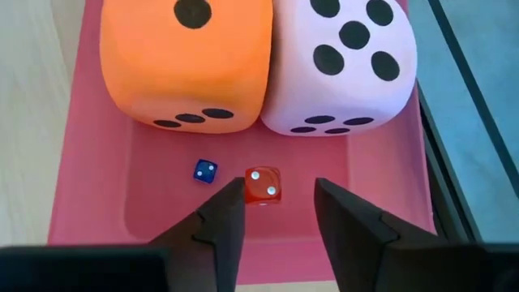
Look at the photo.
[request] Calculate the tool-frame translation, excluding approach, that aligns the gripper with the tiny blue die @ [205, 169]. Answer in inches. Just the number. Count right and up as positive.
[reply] -1.8, -0.9
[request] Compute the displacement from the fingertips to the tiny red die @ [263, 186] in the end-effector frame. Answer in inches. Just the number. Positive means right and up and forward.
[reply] -0.3, 0.2, -0.2
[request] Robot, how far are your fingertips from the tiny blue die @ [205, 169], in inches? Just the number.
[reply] 3.3
